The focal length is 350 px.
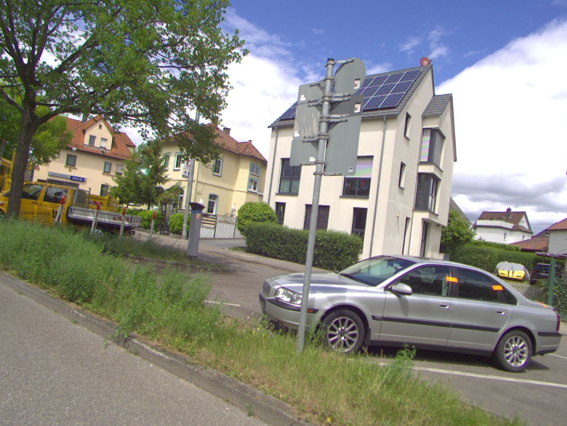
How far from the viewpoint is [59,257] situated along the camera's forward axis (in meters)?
5.45

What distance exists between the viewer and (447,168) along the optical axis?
2349 cm

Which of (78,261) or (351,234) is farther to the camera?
(351,234)

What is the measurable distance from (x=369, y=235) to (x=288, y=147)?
25.9 ft

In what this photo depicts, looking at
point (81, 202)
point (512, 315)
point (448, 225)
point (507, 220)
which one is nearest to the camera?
point (512, 315)

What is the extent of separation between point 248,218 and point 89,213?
28.1ft

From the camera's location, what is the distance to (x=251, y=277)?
11.3 meters

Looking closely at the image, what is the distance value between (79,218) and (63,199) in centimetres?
145

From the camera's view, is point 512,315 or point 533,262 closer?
point 512,315

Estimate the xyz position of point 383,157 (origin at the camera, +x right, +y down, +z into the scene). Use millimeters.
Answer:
(5344, -2825, 18566)

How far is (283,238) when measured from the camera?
1805 centimetres

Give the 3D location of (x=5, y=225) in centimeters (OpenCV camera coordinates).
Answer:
(-674, 29, 866)

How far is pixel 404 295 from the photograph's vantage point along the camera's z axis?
181 inches

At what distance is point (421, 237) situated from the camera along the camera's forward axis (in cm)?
2108

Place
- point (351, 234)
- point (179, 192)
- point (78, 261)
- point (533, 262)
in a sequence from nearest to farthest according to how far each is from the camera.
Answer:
point (78, 261) → point (351, 234) → point (179, 192) → point (533, 262)

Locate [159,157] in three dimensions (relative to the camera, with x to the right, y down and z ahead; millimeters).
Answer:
(-9690, -4193, 27775)

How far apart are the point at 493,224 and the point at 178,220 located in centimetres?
5946

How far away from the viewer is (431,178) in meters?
21.2

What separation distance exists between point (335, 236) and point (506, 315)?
37.2 feet

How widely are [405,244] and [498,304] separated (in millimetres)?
16816

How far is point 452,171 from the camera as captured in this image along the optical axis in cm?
2465

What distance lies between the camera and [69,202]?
13.4 m

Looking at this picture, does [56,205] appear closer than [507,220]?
Yes
